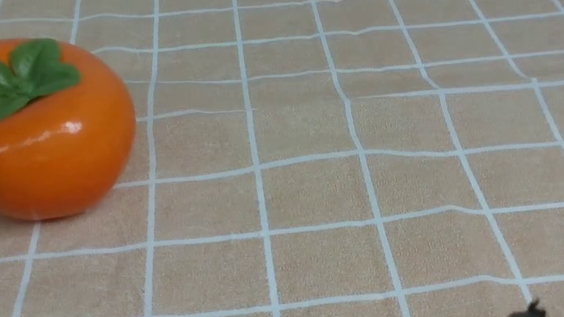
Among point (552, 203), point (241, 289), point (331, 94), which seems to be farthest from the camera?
point (331, 94)

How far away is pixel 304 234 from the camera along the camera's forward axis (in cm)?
31.2

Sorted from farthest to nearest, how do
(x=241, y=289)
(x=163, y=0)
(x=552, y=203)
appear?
(x=163, y=0) → (x=552, y=203) → (x=241, y=289)

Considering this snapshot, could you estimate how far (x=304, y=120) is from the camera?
0.374 m

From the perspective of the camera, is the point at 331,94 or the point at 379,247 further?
the point at 331,94

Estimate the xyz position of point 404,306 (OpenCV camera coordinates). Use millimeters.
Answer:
(47, 57, 281)

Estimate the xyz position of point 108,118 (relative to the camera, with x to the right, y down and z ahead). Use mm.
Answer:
(-72, -17, 306)

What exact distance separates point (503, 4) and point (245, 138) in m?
0.199

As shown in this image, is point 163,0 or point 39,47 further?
point 163,0

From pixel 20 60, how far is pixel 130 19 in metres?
0.161

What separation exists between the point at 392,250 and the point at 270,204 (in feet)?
0.192

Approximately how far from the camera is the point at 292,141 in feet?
1.183

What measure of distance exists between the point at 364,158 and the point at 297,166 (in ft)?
0.106

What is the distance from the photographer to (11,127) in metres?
0.288

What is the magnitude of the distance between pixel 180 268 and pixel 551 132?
7.54 inches

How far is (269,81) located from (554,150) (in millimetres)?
150

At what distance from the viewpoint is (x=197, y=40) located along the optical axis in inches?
17.22

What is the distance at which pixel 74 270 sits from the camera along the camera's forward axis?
300 mm

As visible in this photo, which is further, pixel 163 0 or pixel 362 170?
pixel 163 0

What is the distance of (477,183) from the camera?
0.333m

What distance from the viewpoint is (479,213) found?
318 mm

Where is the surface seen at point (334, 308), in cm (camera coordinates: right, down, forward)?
(2.0, 5.8, 28.2)

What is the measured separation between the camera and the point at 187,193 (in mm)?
335
